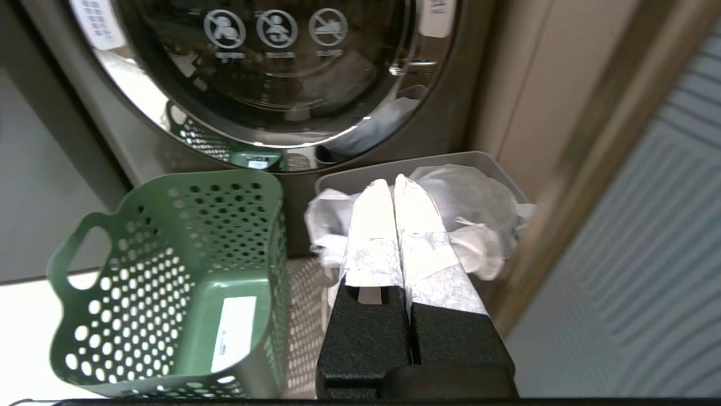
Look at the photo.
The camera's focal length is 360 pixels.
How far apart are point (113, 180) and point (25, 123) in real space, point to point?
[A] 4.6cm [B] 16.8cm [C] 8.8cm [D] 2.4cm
[B]
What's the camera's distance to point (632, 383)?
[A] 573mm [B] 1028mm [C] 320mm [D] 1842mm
[C]
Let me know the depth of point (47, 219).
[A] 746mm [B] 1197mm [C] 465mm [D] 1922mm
[A]
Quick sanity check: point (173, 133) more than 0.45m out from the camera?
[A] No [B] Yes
[B]
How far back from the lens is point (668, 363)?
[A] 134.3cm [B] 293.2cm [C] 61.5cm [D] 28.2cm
[D]
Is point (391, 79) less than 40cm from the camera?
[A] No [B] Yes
[A]
